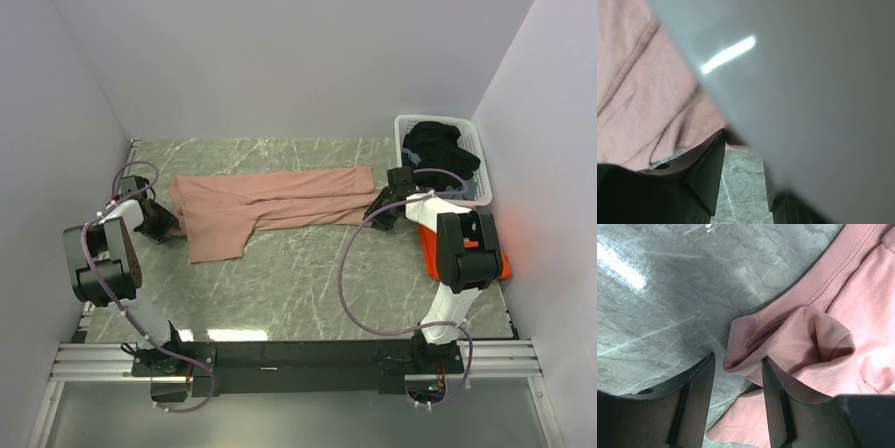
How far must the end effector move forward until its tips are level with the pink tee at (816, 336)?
1.6 centimetres.
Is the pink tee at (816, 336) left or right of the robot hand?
Right.
